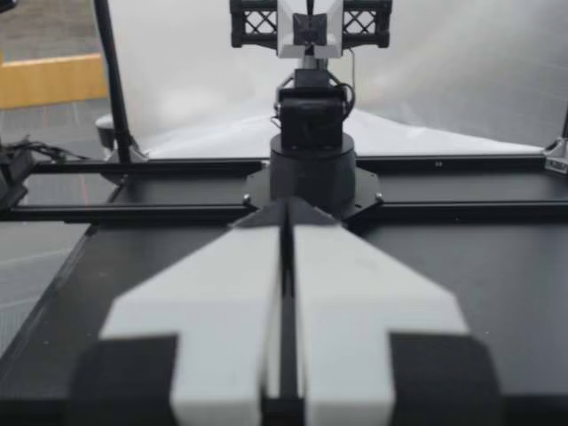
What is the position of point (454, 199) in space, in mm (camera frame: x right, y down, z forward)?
(266, -34, 869)

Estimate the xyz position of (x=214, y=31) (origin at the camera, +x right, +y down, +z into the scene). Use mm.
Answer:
(-132, -375, 1114)

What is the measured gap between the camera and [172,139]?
1.163 meters

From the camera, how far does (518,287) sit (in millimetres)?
656

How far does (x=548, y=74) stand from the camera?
1060 millimetres

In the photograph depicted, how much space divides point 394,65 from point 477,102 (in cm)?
18.9

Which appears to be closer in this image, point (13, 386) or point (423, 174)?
point (13, 386)

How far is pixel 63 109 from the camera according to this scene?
110.53 inches

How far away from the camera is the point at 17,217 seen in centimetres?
82.7

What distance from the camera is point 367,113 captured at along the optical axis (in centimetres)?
127.9

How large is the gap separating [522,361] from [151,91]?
858 mm

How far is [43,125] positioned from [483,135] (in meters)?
2.077

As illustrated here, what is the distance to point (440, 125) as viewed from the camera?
1.203 m

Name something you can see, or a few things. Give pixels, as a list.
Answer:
- dull yellow band (49, 79)

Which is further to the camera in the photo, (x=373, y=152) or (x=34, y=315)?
(x=373, y=152)

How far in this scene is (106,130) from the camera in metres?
1.109

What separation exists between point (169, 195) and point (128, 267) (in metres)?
0.214

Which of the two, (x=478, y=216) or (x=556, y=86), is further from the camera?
(x=556, y=86)
